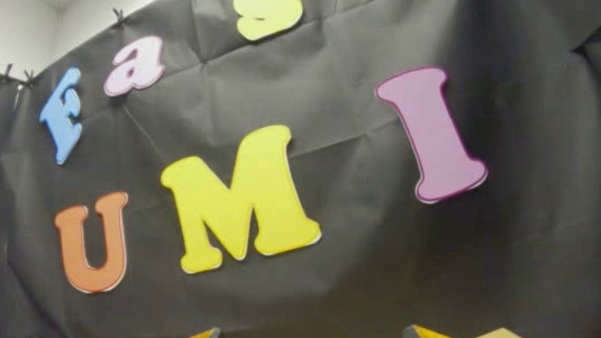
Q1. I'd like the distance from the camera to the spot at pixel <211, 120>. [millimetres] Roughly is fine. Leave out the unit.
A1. 901

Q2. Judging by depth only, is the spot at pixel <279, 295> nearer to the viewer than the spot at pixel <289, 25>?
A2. Yes

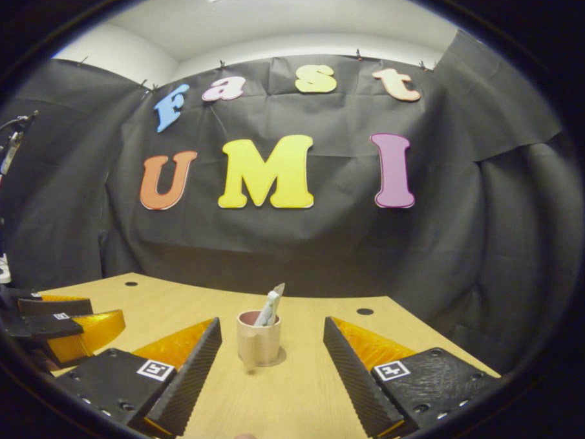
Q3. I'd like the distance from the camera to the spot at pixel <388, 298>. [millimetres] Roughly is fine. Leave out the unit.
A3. 630

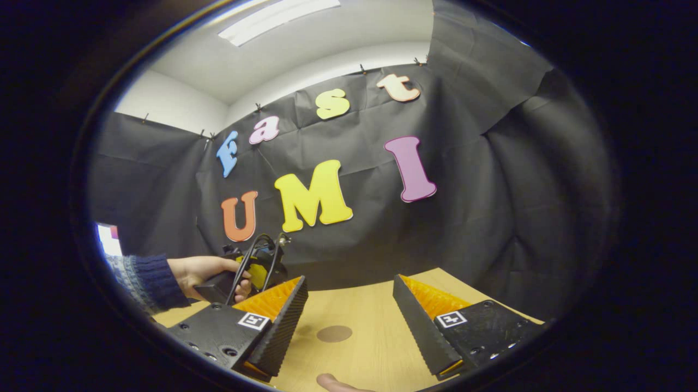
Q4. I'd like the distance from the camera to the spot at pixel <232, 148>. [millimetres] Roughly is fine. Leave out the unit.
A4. 1014

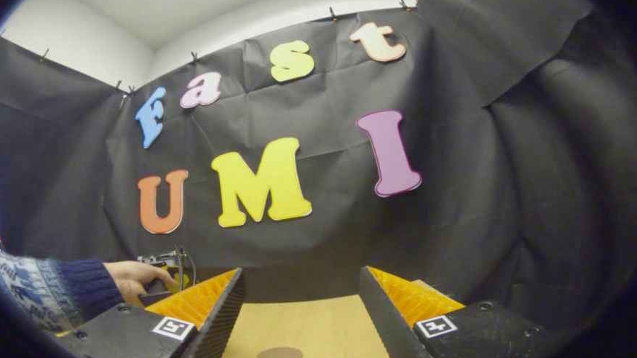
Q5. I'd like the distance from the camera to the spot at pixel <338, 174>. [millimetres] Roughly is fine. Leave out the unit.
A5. 737

